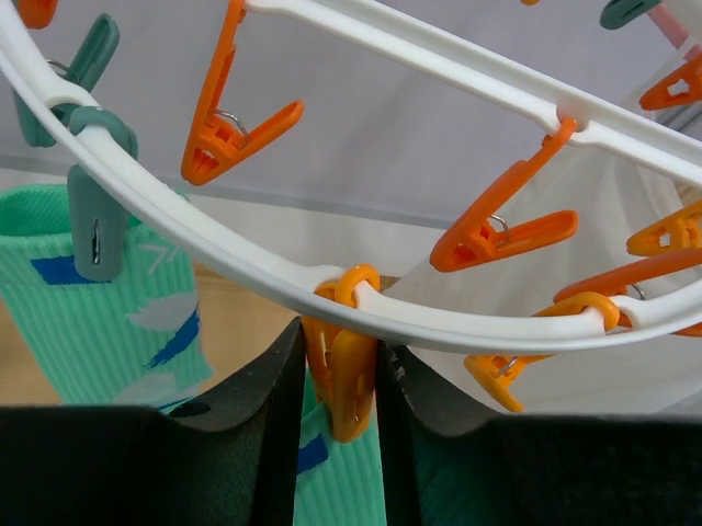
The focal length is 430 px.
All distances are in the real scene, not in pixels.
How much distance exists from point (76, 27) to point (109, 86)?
6.5 cm

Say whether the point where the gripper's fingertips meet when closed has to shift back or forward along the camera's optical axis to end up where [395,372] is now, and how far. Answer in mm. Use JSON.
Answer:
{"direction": "back", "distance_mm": 53}

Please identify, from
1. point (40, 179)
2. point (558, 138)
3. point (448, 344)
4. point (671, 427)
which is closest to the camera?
point (671, 427)

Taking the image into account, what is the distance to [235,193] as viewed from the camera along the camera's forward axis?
634mm

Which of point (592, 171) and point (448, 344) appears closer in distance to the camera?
point (448, 344)

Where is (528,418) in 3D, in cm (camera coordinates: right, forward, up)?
(1.4, 3.5, -1.2)

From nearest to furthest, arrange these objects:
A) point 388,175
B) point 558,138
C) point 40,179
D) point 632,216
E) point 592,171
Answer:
point 558,138
point 632,216
point 592,171
point 40,179
point 388,175

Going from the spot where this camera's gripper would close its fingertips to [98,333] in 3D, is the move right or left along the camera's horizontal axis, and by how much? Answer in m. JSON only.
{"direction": "left", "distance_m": 0.107}

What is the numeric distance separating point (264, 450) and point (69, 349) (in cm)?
17.0

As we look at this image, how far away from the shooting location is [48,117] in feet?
0.316

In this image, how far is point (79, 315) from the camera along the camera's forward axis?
0.575ft

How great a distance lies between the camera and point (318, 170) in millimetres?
642

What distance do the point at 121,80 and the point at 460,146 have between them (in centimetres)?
45.4

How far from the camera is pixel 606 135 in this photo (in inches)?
5.64

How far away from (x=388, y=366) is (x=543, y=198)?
34.8cm

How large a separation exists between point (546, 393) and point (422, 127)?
39.2cm

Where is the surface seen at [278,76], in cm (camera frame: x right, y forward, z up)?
(-8.6, 50.4, 22.5)

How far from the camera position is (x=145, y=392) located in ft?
0.771

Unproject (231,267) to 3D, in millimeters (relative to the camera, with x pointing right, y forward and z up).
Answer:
(-27, 97, 0)

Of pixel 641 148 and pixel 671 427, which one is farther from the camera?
pixel 641 148

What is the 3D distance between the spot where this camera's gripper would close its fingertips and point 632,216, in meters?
0.281

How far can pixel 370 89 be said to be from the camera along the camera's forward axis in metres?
0.539

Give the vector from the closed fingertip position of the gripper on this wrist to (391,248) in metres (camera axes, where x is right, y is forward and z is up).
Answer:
(0.068, 0.541, 0.050)

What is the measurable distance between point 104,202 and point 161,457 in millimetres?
111

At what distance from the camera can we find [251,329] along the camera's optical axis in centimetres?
52.1

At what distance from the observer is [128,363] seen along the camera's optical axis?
20.8 cm

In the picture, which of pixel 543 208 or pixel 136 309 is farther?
pixel 543 208
